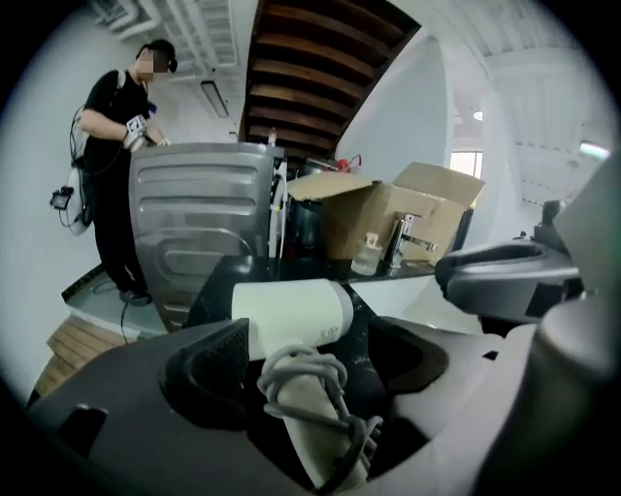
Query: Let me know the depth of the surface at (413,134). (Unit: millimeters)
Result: 836 mm.
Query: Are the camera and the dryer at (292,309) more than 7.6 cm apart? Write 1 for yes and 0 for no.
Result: 1
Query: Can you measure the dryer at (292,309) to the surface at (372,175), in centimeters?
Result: 159.6 cm.
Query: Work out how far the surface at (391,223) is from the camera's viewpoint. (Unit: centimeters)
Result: 42.8 cm.
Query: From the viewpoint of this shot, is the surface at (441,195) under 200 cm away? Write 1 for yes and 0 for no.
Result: 1
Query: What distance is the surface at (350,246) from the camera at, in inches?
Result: 21.7 in.
